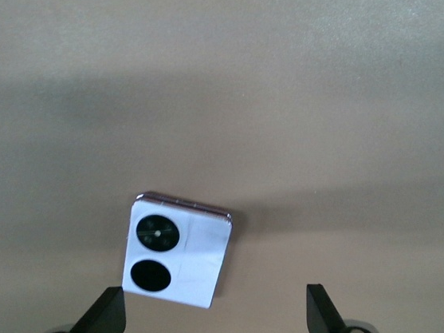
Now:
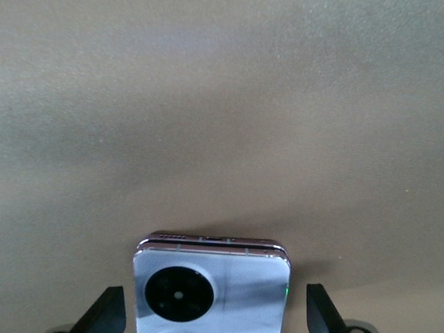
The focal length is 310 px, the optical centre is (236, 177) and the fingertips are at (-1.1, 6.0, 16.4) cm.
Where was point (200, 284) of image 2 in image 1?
[172, 229]
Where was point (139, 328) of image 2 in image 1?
[128, 252]
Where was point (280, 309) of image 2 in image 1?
[222, 254]
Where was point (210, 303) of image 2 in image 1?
[176, 242]
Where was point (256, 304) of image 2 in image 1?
[206, 248]
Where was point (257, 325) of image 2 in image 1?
[205, 262]
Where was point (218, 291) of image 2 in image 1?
[182, 236]
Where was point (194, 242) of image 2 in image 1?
[172, 202]
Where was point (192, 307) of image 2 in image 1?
[165, 243]
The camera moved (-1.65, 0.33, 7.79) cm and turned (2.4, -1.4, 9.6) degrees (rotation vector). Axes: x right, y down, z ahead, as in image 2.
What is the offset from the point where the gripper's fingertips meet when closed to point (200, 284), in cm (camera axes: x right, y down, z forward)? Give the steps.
Match in image 1: (172, 229)
Lens distortion: small
Without the rotation = (172, 229) rotated by (-2.4, 1.4, -9.6) degrees = (190, 252)
Parallax in y = 252 - 284 = -32 px
Pixels from centre = 252 - 177 = 75 px
Depth = (focal length * move down - pixels from centre * move ahead) / parallax = (310 * 0.33 - 75 * 7.79) / (-32) = (102.3 - 584.25) / (-32) = -481.95 / (-32) = 15.1 cm
Right of the camera = (x - centre x) * depth / focal length = (200 - 236) * 15.1 / 310 = -1.8 cm
Down from the camera = (y - centre y) * depth / focal length = (284 - 177) * 15.1 / 310 = 5.2 cm
From the fingertips = (right, down, depth) - fingertips = (-1.8, 5.2, 15.1) - (-1.1, 6.0, 16.4) = (-0.7, -0.8, -1.3) cm
Would closing now pinch that exact spot? yes
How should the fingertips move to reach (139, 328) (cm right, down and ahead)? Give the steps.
Match in image 1: (128, 252)
Lens distortion: small
Without the rotation = (128, 252) rotated by (-2.4, 1.4, -9.6) degrees = (150, 282)
Parallax in y = 282 - 328 = -46 px
Pixels from centre = 282 - 177 = 105 px
Depth = (focal length * move down - pixels from centre * move ahead) / parallax = (310 * 0.33 - 105 * 7.79) / (-46) = (102.3 - 817.95) / (-46) = -715.65 / (-46) = 15.6 cm
Right of the camera = (x - centre x) * depth / focal length = (139 - 236) * 15.6 / 310 = -4.9 cm
Down from the camera = (y - centre y) * depth / focal length = (328 - 177) * 15.6 / 310 = 7.6 cm
From the fingertips = (right, down, depth) - fingertips = (-4.9, 7.6, 15.6) - (-1.1, 6.0, 16.4) = (-3.8, 1.6, -0.8) cm
Would closing now pinch that exact spot? maybe
